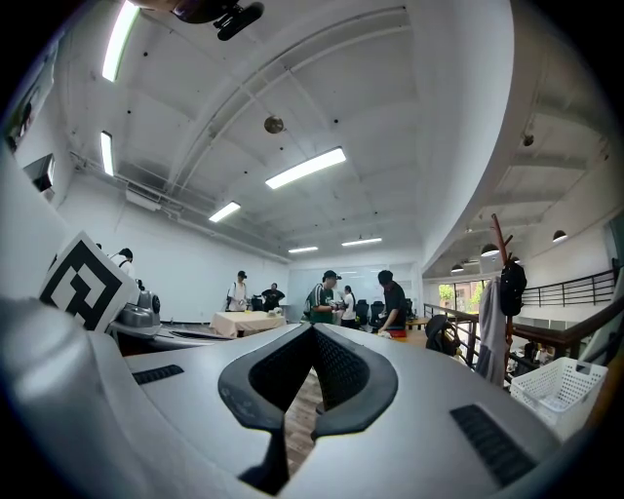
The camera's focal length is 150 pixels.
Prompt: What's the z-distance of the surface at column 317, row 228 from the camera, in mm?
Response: 5170 millimeters

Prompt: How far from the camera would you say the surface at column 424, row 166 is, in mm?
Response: 2081 millimeters

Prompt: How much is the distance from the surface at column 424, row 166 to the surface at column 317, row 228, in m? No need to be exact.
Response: 3.71 meters

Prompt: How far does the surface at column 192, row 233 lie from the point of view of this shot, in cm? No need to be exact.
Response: 332 centimeters

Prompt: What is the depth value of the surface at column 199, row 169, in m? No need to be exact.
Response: 2.36 meters

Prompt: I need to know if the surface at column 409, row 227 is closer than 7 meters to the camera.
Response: Yes

